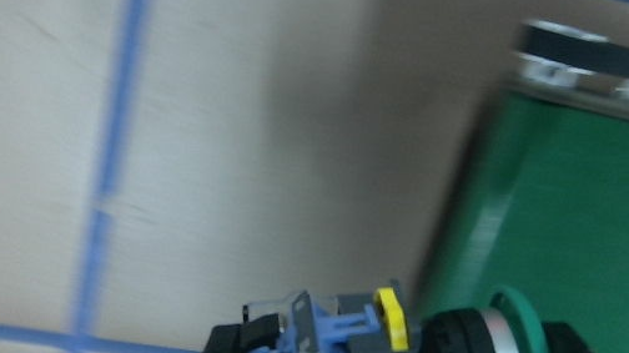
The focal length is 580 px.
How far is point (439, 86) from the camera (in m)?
0.274
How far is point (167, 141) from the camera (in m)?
0.278
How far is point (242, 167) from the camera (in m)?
0.285
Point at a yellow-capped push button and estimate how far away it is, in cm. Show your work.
Location: (387, 304)
Opposite edges: (383, 288), (405, 350)
Size in pixels = √((405 - 383)² + (350 - 288)²) = 66 px
Real size ≈ 1.7 cm
Depth = focal length × real size / size in pixels = 580 × 1.7 / 66 = 14.9 cm
